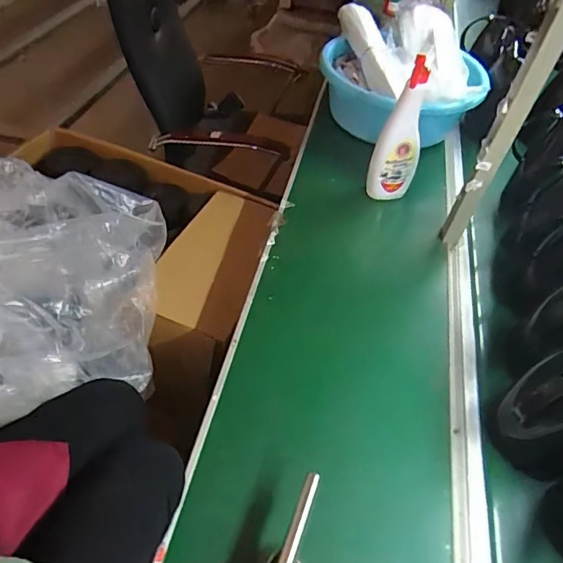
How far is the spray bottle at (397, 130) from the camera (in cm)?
88.1
